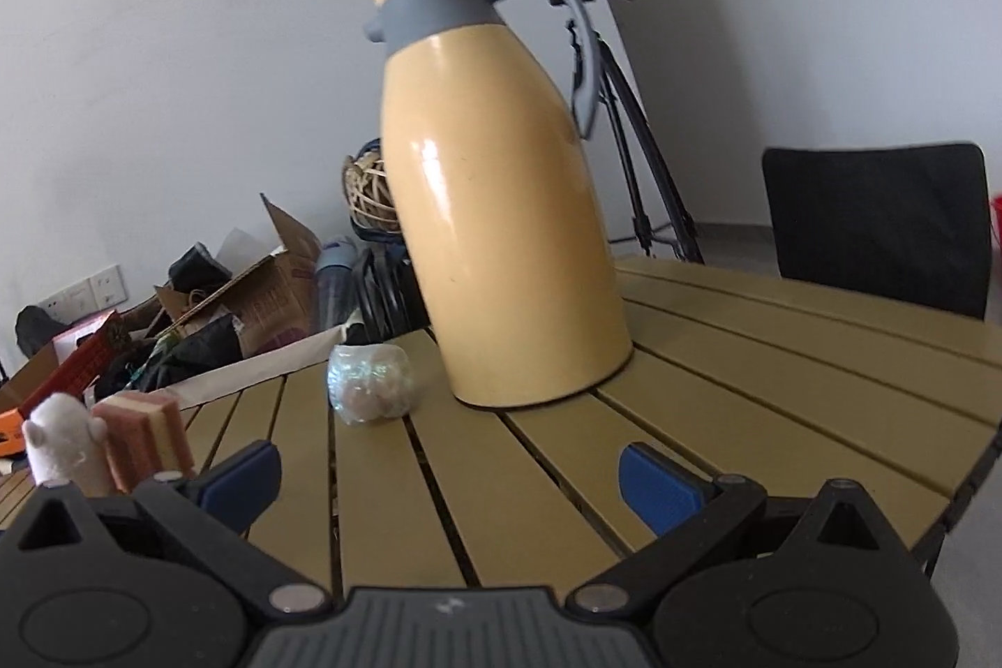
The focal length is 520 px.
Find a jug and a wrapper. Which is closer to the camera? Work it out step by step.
Jug: at (499, 210), depth ≈ 30.4 cm
Wrapper: at (371, 382), depth ≈ 36.7 cm
Comparison: 30.4 < 36.7
Closer: jug
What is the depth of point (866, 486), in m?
0.157
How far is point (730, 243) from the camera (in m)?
2.220
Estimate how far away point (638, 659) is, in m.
0.044
